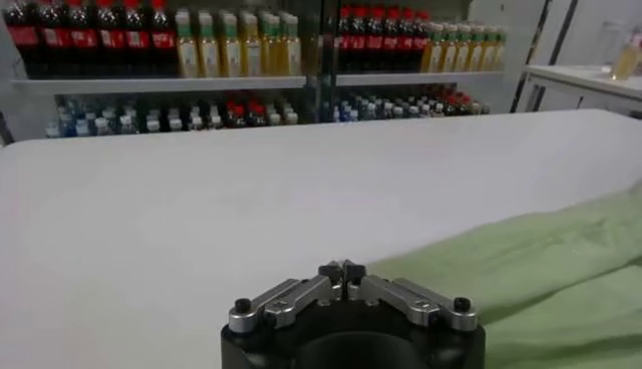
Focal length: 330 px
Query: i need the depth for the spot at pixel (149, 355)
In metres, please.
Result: 0.209 metres
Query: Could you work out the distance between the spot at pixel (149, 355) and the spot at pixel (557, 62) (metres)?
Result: 3.070 metres
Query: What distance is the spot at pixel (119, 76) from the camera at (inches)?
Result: 40.5 inches
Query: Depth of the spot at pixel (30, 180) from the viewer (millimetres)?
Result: 366 millimetres
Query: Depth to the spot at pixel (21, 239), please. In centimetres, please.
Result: 28.9 centimetres
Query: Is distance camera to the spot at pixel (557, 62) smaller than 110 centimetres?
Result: no
